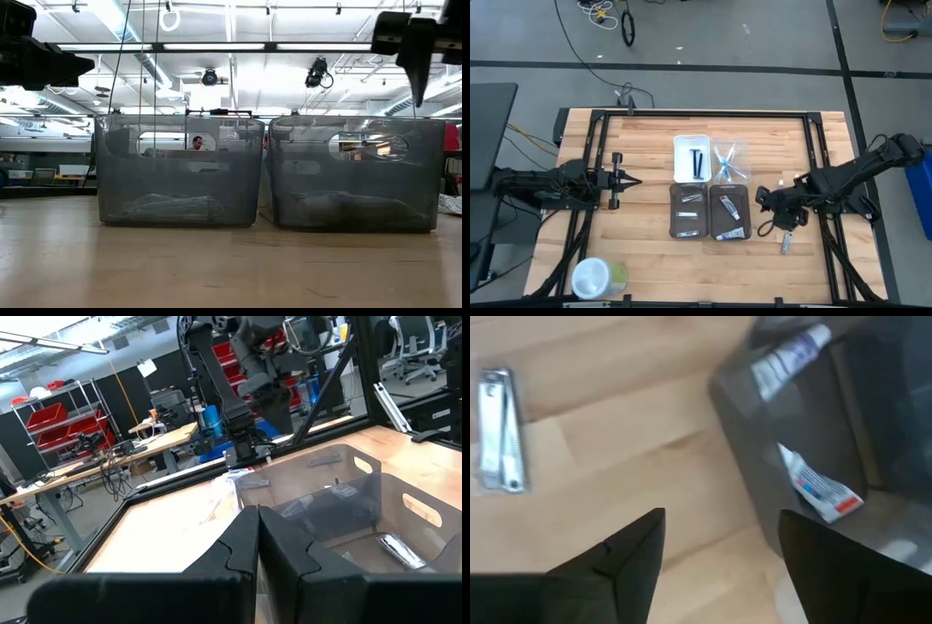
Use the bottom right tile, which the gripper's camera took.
The end effector reaches the packaged nail clipper at (x=500, y=430) with its fingertips after moving 14.1 cm left, 1.8 cm up and 8.0 cm forward.
